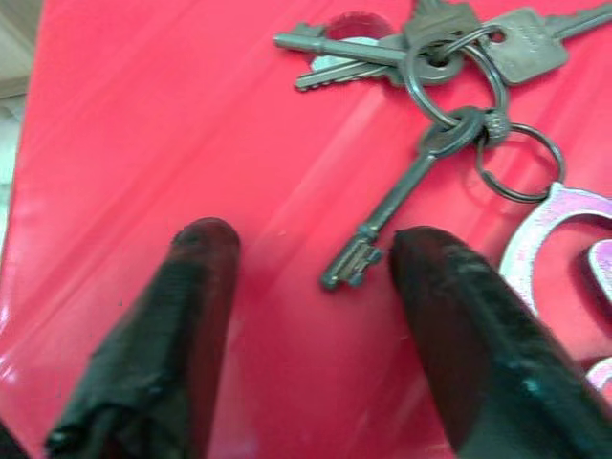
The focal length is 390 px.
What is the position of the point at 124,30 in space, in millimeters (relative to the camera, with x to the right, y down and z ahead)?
(-73, -79, 153)

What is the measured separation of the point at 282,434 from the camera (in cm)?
8.8

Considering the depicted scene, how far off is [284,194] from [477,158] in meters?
0.056

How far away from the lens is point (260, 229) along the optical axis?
0.365ft

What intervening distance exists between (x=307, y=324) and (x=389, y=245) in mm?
31

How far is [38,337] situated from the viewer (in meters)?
0.106

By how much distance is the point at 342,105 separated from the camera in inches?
4.87

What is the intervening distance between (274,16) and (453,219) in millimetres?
101

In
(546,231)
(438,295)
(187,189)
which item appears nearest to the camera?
(438,295)

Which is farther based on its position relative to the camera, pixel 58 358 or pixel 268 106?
pixel 268 106

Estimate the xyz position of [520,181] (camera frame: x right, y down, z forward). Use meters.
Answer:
(0.059, -0.012, 0.104)

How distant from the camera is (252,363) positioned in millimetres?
97

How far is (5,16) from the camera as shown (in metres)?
0.616

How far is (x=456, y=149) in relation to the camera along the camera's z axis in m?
0.107

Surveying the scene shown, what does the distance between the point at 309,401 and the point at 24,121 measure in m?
0.142

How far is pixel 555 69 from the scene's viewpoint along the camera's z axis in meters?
0.111

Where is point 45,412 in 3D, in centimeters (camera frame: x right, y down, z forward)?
(-6.7, 4.8, 9.9)

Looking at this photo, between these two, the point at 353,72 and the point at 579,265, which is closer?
the point at 579,265

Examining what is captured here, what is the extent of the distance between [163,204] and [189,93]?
43 millimetres

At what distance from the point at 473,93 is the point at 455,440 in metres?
0.096

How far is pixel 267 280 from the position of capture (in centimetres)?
10.4

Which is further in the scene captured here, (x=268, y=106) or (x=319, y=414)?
(x=268, y=106)

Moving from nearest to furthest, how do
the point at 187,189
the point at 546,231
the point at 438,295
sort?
the point at 438,295 < the point at 546,231 < the point at 187,189
